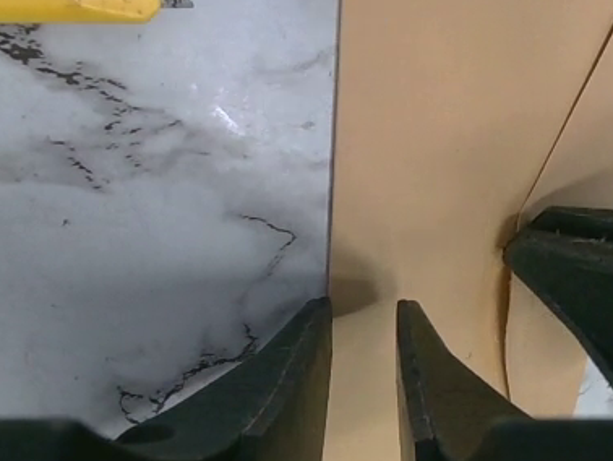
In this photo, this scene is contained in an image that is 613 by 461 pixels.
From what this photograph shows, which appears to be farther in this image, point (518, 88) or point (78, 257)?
point (518, 88)

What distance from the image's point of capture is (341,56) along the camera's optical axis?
125 millimetres

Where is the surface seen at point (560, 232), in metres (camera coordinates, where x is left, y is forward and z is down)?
(-0.070, 0.167, 0.001)

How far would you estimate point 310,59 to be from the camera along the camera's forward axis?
0.123 m

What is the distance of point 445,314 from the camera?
0.572 feet

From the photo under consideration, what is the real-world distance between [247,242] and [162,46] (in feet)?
0.142

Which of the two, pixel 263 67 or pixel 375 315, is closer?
pixel 263 67

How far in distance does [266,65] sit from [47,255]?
51 mm

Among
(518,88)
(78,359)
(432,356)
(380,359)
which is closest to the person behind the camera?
(432,356)

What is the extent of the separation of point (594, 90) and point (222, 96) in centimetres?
10.3

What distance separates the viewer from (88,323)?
12.6 cm

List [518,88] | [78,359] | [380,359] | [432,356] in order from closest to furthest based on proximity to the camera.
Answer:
[432,356] < [78,359] < [518,88] < [380,359]

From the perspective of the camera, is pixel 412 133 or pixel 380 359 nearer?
pixel 412 133

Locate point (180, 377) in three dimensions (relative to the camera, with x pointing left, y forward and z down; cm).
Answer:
(2.7, 14.3, 3.2)

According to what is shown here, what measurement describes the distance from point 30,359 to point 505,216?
117mm

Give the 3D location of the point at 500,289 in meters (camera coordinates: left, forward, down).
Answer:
(-0.057, 0.182, 0.017)

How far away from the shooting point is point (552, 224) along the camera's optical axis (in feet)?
0.554

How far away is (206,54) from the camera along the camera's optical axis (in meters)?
0.113

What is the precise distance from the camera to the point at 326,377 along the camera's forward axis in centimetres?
15.1

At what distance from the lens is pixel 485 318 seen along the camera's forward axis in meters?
0.184

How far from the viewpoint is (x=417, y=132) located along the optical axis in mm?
142

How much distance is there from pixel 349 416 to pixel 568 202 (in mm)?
88
